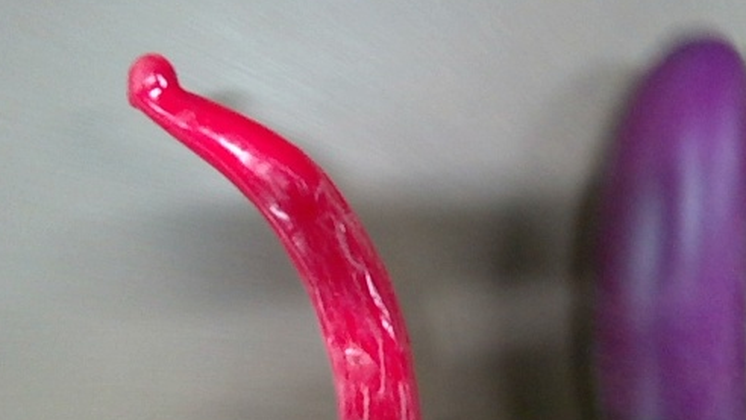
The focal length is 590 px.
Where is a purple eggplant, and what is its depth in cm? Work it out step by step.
Pixel: (677, 231)
Edge pixels: (596, 338), (744, 335)
Size in pixels = √((744 − 596)² + (338 − 335)²) = 148 px
Real size ≈ 3.6 cm
Distance = focal length × real size / size in pixels = 590 × 3.6 / 148 = 14.4 cm
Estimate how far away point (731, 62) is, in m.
0.141
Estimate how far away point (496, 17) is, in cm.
16.1
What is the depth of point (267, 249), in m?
0.166
